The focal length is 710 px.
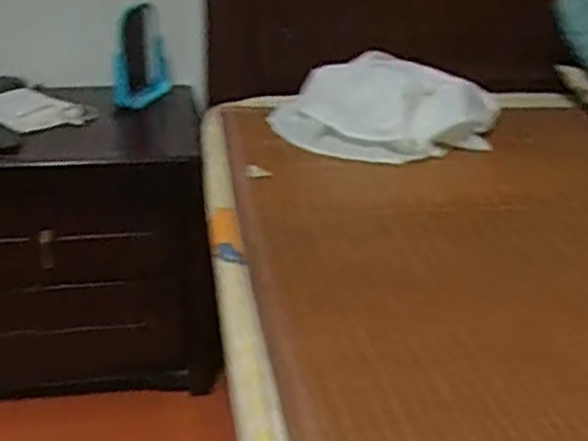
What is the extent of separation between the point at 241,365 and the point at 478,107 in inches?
27.56

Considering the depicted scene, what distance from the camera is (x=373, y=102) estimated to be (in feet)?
3.78

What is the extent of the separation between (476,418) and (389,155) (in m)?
0.56

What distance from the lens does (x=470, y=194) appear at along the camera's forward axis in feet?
3.40

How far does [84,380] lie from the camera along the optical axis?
50.02 inches

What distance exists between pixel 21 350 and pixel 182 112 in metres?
0.53

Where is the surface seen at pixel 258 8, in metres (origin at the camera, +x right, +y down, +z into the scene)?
(-0.061, -0.368, 1.233)

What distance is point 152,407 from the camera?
131.2 centimetres

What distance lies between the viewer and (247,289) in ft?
2.61

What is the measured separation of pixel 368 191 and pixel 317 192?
0.07m

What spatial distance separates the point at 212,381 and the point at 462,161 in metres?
0.61

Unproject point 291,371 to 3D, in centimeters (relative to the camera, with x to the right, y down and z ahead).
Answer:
(-0.2, 13.6, 63.9)

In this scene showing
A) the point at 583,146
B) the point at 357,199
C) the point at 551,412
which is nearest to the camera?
the point at 551,412

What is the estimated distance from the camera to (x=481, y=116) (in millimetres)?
1199

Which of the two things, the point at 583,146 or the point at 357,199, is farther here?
the point at 583,146

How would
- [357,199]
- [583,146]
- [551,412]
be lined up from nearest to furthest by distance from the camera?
[551,412]
[357,199]
[583,146]

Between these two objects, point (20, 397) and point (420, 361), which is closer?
point (420, 361)

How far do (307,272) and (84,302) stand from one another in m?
0.54

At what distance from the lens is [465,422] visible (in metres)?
0.60

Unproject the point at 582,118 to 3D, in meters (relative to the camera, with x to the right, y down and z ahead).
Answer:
(0.491, -0.175, 1.241)

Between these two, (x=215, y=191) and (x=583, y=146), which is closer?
(x=215, y=191)

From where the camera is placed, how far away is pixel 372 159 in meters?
1.09

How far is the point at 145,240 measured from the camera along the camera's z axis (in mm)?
1217
